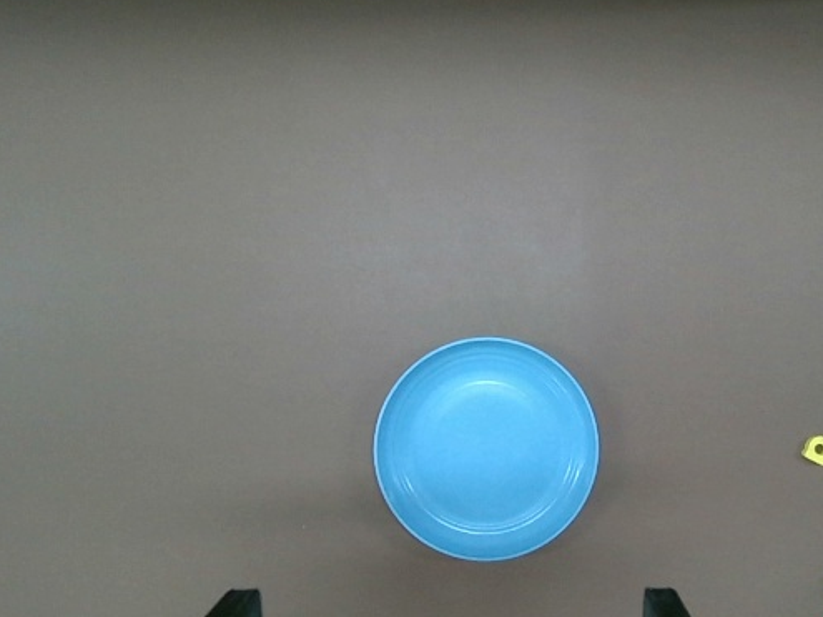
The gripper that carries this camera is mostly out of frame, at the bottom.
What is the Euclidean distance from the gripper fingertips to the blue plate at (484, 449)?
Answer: 16.5 inches
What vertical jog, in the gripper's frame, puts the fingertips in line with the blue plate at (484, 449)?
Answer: 2.2 inches down
